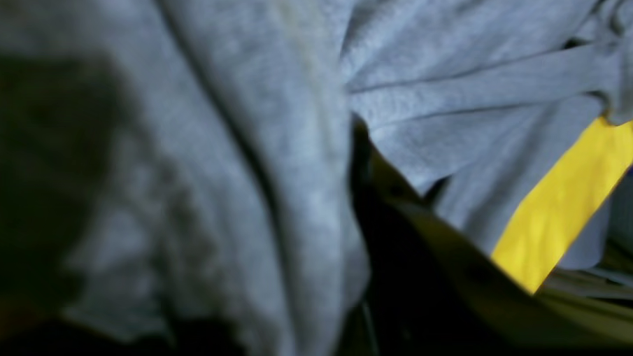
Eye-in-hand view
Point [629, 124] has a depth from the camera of 45.7 cm.
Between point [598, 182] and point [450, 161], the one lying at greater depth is point [598, 182].
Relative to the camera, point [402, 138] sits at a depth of 16.6 cm.
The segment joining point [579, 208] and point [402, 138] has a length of 28.2 cm.
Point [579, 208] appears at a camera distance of 35.6 cm.
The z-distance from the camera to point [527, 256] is 27.7 cm.
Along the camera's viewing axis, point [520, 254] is 26.7 cm out.
